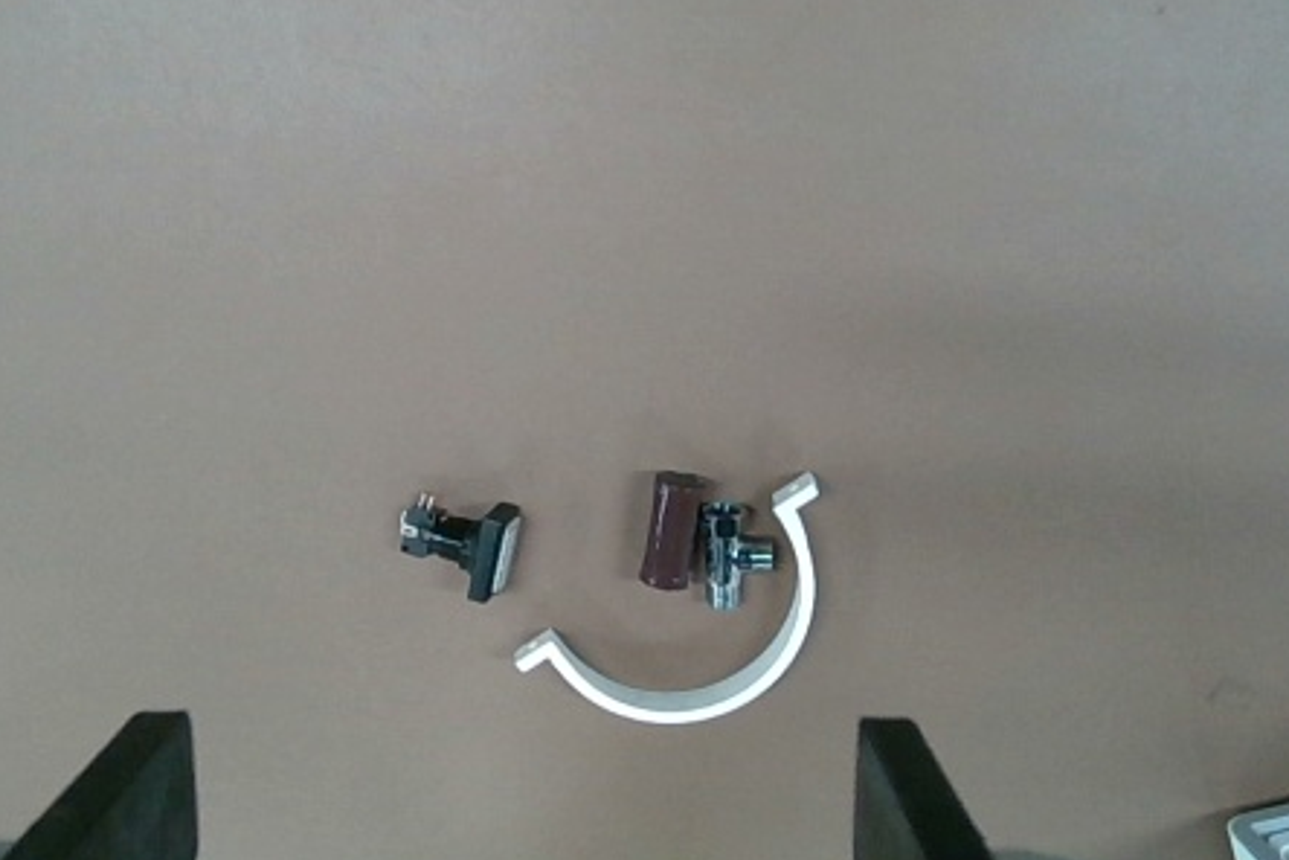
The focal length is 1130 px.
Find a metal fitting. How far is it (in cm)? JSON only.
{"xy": [733, 553], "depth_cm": 62.6}
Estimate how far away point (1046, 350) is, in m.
0.614
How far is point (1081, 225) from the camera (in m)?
0.601
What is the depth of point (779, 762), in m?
0.666
